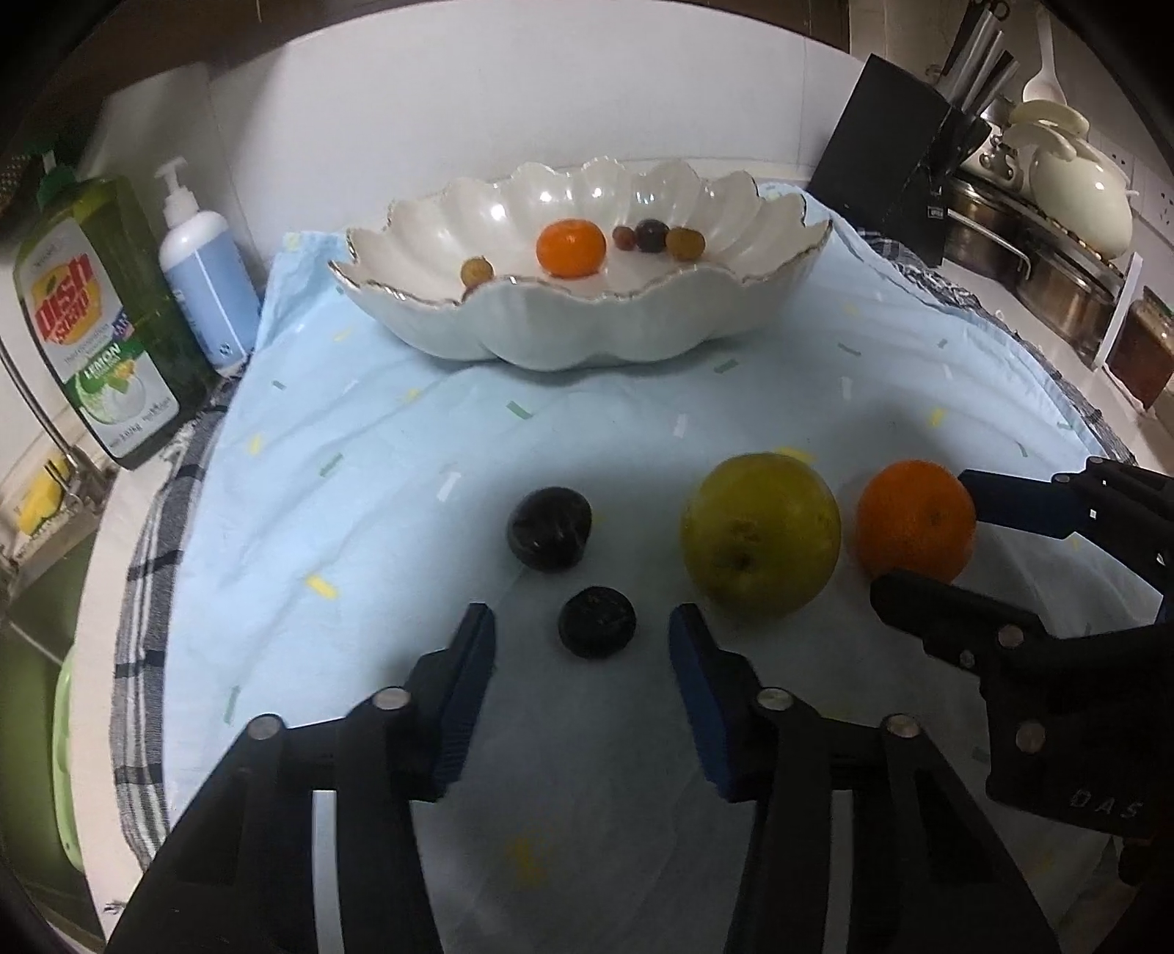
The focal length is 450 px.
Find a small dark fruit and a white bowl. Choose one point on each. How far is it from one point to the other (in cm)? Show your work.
Small dark fruit: pixel (548, 531), depth ≈ 13.6 cm
White bowl: pixel (646, 306), depth ≈ 14.5 cm
Difference in the image plane ≈ 8.3 cm
Depth difference = 14.5 - 13.6 = 0.9 cm
Straight-line distance = √(difference in the image plane² + depth difference²) = √(8.3² + 0.9²) = 8.3 cm
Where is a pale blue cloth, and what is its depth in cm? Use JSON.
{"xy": [580, 833], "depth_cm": 9.5}
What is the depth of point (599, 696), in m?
0.120
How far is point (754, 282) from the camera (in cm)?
14.9
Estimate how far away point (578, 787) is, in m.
0.103
